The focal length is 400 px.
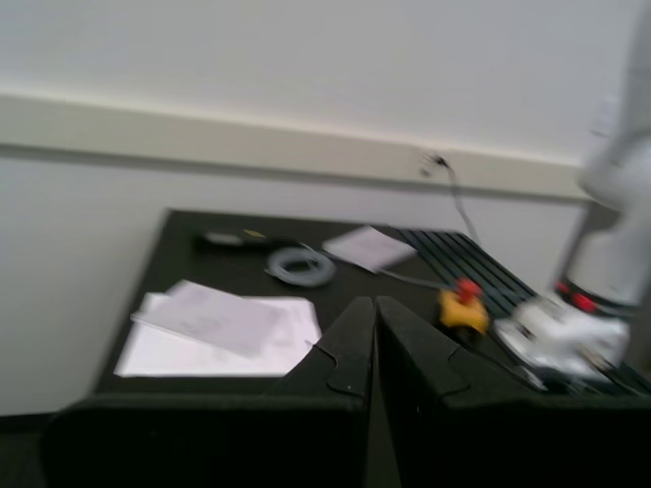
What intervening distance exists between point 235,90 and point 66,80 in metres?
0.376

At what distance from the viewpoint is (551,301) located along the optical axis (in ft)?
2.496

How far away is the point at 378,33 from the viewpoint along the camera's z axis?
1.021m

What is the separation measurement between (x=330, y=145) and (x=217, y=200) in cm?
34.9

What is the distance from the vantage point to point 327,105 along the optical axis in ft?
3.487

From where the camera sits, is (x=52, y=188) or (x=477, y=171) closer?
(x=52, y=188)

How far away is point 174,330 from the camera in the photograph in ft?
2.097

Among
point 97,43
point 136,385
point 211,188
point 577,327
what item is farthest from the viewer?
point 211,188

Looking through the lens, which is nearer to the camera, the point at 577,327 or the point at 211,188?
the point at 577,327

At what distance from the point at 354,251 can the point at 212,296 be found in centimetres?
41.6

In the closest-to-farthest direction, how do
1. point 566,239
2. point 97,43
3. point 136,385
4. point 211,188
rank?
point 136,385, point 97,43, point 211,188, point 566,239

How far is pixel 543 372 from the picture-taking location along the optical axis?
2.144 feet

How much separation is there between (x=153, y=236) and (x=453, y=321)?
0.825m

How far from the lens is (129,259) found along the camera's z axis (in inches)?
43.57

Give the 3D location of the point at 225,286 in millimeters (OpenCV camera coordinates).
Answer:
(-219, 82, 789)

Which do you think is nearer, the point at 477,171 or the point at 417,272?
the point at 417,272

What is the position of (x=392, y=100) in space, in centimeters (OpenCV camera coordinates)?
(15.7, -40.3, 110.2)

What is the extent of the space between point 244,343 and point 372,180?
70.7cm

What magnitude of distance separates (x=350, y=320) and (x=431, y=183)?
1.200m

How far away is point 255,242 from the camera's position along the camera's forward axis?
38.90 inches

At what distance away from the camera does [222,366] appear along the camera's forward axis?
0.585 m

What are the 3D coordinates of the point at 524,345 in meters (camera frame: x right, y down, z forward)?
(0.353, 0.188, 0.739)

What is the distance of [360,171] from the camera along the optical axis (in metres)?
1.150
